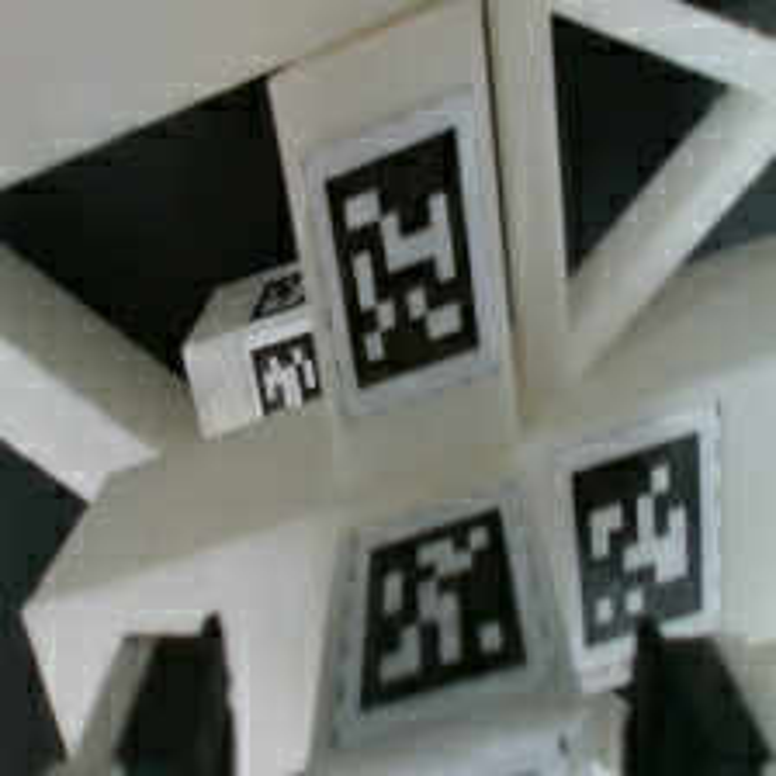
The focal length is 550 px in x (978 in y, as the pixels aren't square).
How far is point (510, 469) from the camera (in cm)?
9.2
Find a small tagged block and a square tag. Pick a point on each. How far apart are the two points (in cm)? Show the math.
Small tagged block: at (247, 358), depth ≈ 16.1 cm
Square tag: at (396, 206), depth ≈ 8.5 cm
Difference across the image ≈ 4.5 cm
Depth difference = 16.1 - 8.5 = 7.6 cm
Straight-line distance = sqrt(difference across the image^2 + depth difference^2) = sqrt(4.5^2 + 7.6^2) = 8.8 cm
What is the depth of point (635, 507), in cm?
9.4
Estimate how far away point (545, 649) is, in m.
0.066
